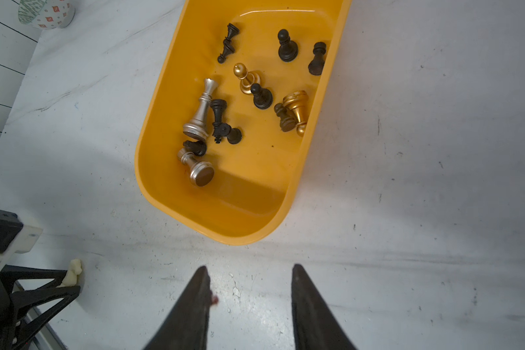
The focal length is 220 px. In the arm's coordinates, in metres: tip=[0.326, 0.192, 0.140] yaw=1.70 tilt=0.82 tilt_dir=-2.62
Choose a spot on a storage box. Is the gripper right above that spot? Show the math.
Storage box: at (160, 108)
Spot straight below the gripper: (298, 247)
Error right in the picture ≈ -0.126 m
Error up in the picture ≈ 0.125 m
Picture right, in the arm's axes = (cos(yaw), sin(yaw)) = (cos(1.70), sin(1.70)) = (-0.129, 0.992)
Picture up, in the arm's axes = (-sin(yaw), cos(yaw)) = (-0.992, -0.129)
Move = error right × picture right + error up × picture up = -0.126 × (-0.129, 0.992) + 0.125 × (-0.992, -0.129) = (-0.108, -0.141) m
Goal = tip + move = (0.326, 0.192) + (-0.108, -0.141) = (0.218, 0.051) m
Distance to move = √((-0.108)² + (-0.141)²) = 0.178 m
Lined up (within 0.02 m)? 0.178 ≥ 0.02, so no
